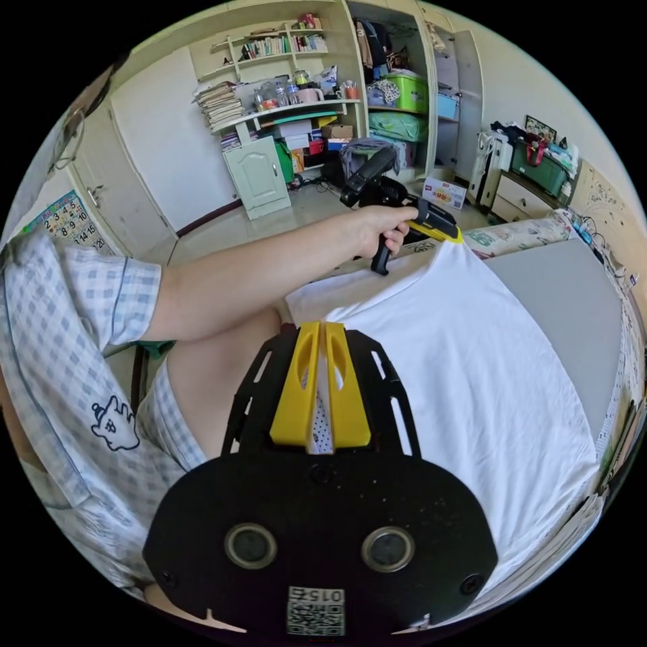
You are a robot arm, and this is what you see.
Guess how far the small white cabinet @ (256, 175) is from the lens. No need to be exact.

1.8 meters

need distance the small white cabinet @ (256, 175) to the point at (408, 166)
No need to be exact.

2.3 meters

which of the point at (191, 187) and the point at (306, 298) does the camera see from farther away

the point at (191, 187)

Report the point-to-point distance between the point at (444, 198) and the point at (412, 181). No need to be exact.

0.8 meters

